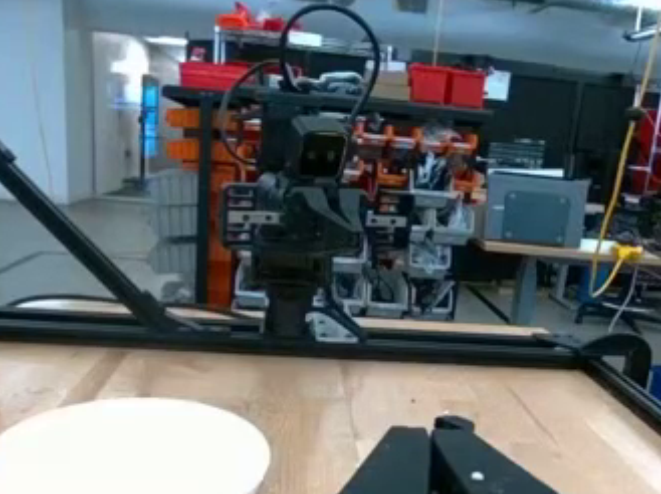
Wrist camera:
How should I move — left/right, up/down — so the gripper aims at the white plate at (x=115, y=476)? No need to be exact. Left: 181mm, down: 195mm.
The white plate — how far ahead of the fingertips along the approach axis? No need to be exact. 286mm.
